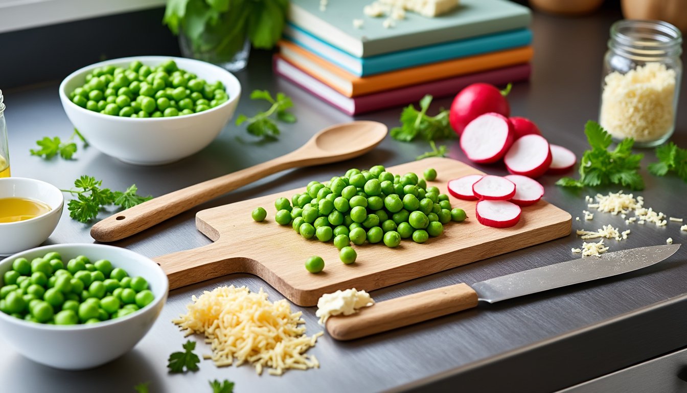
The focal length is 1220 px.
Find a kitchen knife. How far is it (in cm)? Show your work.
Location: (491, 291)
Opposite edges: (326, 327), (678, 247)
Size in the image = √((678 - 326)² + (327 - 247)²) = 361 px
True size ≈ 26.8 cm
Depth = focal length × true size / size in the image = 1220 × 26.8 / 361 = 90.6 cm
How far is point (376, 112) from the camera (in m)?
1.22
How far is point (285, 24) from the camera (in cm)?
129.1
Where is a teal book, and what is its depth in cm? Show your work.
Location: (407, 55)
Opposite edges: (288, 38), (531, 41)
Size in the image = √((531 - 288)² + (41 - 38)²) = 243 px
True size ≈ 24.7 cm
Depth = focal length × true size / size in the image = 1220 × 24.7 / 243 = 124.0 cm
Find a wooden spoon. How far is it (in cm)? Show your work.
Location: (216, 187)
Opposite edges: (91, 235), (385, 127)
Size in the image = √((385 - 91)² + (235 - 127)²) = 313 px
True size ≈ 27.3 cm
Depth = focal length × true size / size in the image = 1220 × 27.3 / 313 = 106.4 cm
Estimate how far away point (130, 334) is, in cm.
82.0
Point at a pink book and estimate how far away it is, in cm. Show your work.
Location: (395, 93)
Opposite edges: (276, 73), (527, 77)
Size in the image = √((527 - 276)² + (77 - 73)²) = 251 px
True size ≈ 25.8 cm
Depth = focal length × true size / size in the image = 1220 × 25.8 / 251 = 125.4 cm
